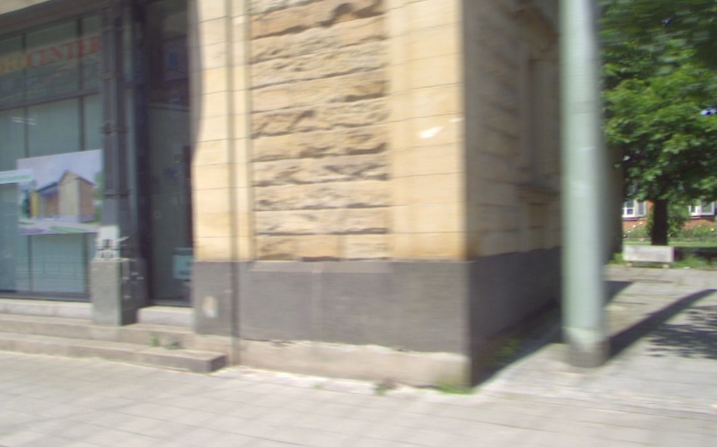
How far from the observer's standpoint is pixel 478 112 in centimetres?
608

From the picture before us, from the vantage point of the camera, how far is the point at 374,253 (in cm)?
618

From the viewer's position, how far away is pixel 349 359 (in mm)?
6215

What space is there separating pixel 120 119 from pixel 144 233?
1.34m

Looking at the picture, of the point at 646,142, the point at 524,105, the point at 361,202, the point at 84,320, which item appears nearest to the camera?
the point at 361,202

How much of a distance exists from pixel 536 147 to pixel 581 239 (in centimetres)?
244

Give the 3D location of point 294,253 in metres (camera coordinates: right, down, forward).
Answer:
(-0.62, 0.28, 6.56)

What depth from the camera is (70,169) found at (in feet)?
28.7

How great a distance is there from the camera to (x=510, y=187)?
7174 mm

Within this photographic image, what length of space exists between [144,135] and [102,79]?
774mm

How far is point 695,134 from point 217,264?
47.4ft

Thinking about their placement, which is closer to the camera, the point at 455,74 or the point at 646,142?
the point at 455,74

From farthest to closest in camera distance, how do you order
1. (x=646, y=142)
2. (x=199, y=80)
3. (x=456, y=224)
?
(x=646, y=142) > (x=199, y=80) > (x=456, y=224)

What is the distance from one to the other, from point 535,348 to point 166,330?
3.89m

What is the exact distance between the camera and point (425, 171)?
586 centimetres

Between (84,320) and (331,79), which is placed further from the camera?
(84,320)

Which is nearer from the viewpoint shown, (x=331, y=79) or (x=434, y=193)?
(x=434, y=193)

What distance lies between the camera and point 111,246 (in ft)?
25.5

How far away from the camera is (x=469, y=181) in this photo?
583 centimetres

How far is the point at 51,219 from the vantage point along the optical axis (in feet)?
29.3

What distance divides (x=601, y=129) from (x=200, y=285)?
409 cm

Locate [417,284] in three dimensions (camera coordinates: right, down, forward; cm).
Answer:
(49, 50, 585)

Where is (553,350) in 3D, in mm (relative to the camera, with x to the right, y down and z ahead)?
(1947, 1232, 6963)
